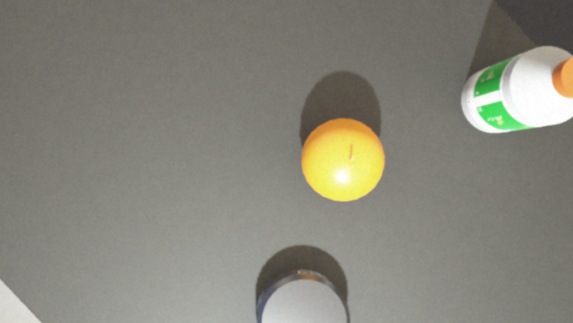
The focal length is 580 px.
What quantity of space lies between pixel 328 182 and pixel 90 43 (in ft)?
0.861

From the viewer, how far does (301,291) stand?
52.8cm

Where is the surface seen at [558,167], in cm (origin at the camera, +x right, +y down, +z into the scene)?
(26.9, 0.6, 59.0)

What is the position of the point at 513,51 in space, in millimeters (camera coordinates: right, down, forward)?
(225, -109, 587)

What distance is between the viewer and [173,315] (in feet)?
1.810

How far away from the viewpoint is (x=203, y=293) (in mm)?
555

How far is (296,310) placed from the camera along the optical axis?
1.731 feet

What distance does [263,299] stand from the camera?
529mm

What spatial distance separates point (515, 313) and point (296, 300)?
8.75 inches

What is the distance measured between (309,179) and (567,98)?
21.6 centimetres

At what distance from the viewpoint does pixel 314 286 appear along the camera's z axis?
529 millimetres

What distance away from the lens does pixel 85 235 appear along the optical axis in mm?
545

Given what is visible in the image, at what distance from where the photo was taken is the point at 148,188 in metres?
0.552

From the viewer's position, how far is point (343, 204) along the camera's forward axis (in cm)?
56.9

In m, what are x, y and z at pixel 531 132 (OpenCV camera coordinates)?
(0.242, -0.029, 0.588)
